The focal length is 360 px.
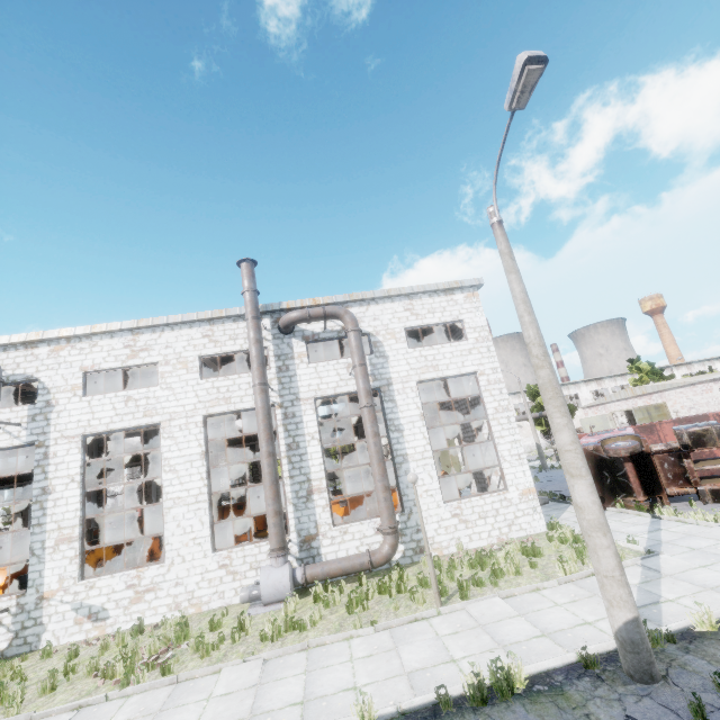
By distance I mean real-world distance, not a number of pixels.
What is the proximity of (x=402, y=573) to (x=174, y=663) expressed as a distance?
674 centimetres

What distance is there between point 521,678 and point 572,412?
39509 millimetres

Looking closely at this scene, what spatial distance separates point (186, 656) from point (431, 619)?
21.5 ft

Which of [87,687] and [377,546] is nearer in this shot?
[87,687]

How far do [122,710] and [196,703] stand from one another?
1.74 meters

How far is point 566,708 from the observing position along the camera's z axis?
5.46 metres

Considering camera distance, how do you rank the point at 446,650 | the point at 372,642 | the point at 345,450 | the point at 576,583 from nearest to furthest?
the point at 446,650, the point at 372,642, the point at 576,583, the point at 345,450

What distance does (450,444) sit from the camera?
28.6m

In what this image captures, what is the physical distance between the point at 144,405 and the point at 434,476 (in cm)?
1208

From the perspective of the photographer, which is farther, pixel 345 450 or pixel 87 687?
pixel 345 450

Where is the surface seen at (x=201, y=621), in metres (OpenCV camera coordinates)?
(-5.17, 8.56, 11.78)

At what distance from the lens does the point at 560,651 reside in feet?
22.4

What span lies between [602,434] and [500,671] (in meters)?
14.3

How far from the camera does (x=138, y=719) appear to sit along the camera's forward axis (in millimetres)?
7176

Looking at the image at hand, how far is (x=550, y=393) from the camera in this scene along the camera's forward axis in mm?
6887

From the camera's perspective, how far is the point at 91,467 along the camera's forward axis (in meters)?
29.3

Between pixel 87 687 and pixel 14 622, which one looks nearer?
pixel 87 687

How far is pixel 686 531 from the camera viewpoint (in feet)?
38.3

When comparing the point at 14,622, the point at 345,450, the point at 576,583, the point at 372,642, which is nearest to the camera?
the point at 372,642

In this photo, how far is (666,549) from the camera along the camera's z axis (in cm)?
1058

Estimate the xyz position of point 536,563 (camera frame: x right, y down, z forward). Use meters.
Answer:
(5.59, 6.44, 11.42)

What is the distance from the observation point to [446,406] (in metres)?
23.0

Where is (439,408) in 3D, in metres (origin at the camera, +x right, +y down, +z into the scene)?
(5.37, 3.31, 24.36)
